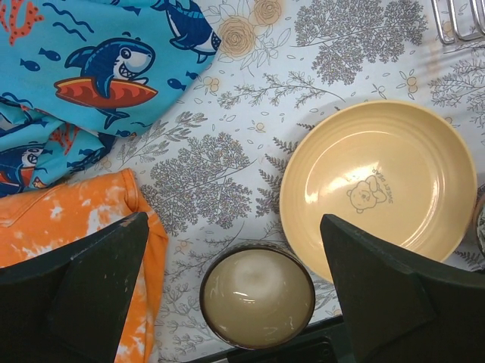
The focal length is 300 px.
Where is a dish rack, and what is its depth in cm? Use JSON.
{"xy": [453, 32], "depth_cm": 29.6}
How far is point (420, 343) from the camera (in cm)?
7.1
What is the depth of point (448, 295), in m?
0.061
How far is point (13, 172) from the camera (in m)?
0.279
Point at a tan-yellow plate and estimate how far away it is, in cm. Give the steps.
Location: (384, 165)
Opposite edges: (280, 203), (474, 169)
Apparent size = √((474 - 280)² + (203 - 169)²) = 197 px
Physical size ≈ 19.5 cm
Depth = focal length × physical size / apparent size = 300 × 19.5 / 197 = 29.7 cm
